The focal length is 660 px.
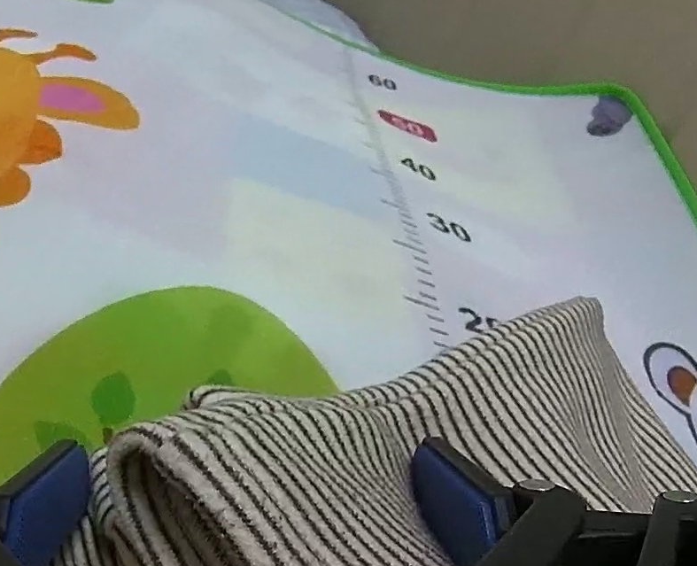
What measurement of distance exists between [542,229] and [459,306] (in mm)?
202

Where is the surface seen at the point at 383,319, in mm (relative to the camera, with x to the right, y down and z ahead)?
(15, 16, 293)

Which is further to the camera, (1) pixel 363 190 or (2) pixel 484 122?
(2) pixel 484 122

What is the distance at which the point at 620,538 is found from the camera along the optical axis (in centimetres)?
8.7

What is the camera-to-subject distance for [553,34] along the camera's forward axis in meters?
0.68

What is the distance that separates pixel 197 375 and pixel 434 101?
515mm

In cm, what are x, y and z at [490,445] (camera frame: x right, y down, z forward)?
(3.6, 3.9, 15.8)

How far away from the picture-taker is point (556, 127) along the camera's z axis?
0.61 meters

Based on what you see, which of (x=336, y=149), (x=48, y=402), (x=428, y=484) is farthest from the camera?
(x=336, y=149)

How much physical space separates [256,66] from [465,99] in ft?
0.80

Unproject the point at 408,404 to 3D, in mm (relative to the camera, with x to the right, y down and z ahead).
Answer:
(15, 29, 156)

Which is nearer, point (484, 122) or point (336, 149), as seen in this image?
point (336, 149)

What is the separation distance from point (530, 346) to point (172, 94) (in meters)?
0.29

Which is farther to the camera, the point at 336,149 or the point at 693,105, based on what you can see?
the point at 693,105

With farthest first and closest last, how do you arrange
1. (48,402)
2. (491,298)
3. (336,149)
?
(336,149) > (491,298) > (48,402)

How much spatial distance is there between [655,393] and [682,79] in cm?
31.6

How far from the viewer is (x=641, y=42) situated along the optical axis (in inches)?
22.80

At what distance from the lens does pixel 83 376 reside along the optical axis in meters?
0.18

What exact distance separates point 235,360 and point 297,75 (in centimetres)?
38.5

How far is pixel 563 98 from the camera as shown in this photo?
0.62 meters

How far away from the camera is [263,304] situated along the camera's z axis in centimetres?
25.9

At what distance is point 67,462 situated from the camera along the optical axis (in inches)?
4.51

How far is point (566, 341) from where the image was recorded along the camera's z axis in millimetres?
191
